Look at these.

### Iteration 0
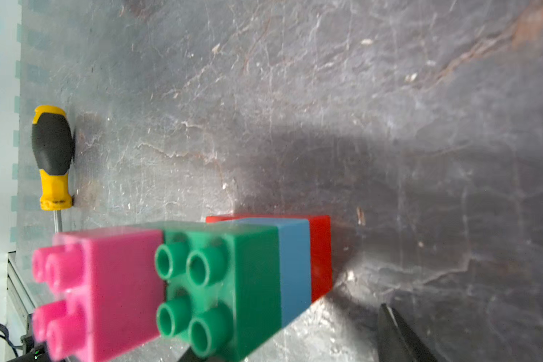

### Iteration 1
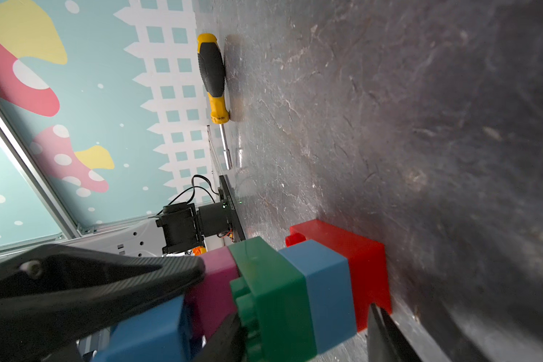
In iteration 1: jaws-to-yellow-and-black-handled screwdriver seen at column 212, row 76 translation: 12 cm to the left, then 7 cm up, then 29 cm forward

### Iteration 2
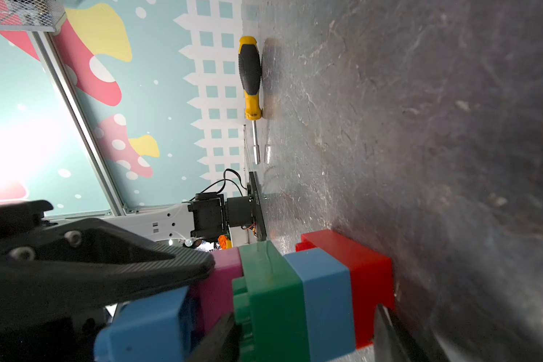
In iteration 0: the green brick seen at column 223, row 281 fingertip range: 5 cm
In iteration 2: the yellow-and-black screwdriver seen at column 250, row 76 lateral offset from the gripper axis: 8 cm to the left
